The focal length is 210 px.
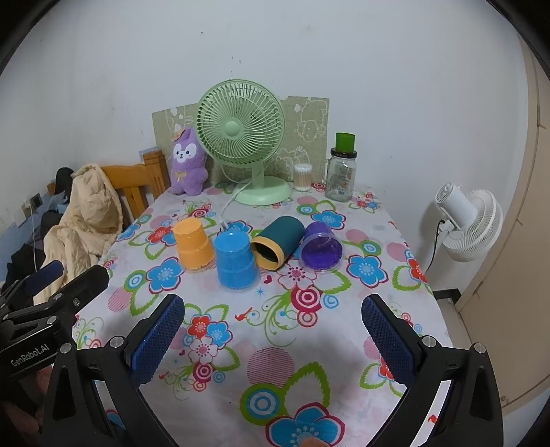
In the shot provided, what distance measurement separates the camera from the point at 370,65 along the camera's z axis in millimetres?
436

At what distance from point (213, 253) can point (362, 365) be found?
0.306 meters

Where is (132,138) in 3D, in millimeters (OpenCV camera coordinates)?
(-536, -371, 616)

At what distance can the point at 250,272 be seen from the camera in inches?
12.52

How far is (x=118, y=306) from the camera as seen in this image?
0.940ft

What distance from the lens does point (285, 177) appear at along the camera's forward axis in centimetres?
68.9

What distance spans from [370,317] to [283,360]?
18.0 centimetres

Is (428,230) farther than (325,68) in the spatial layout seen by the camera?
Yes

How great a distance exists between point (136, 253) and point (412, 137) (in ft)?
2.880

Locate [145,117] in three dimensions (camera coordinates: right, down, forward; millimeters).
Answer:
(-457, -423, 573)

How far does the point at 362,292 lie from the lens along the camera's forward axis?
0.313 m

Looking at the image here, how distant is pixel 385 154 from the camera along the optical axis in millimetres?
602

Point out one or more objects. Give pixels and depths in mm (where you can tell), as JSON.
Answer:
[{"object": "orange cup", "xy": [193, 244], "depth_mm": 335}, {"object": "purple cup", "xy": [321, 250], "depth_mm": 359}, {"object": "cotton-swab jar", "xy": [303, 177], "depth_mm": 601}, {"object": "white fan", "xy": [468, 220]}, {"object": "green desk fan", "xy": [242, 134], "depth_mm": 412}, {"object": "blue cup", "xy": [236, 263], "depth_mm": 297}]

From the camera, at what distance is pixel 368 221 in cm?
48.6

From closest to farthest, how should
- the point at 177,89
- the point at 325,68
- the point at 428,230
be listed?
the point at 325,68 < the point at 177,89 < the point at 428,230

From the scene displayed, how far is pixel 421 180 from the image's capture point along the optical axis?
24.82 inches

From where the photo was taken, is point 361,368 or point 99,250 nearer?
point 361,368

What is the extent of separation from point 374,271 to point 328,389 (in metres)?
0.227
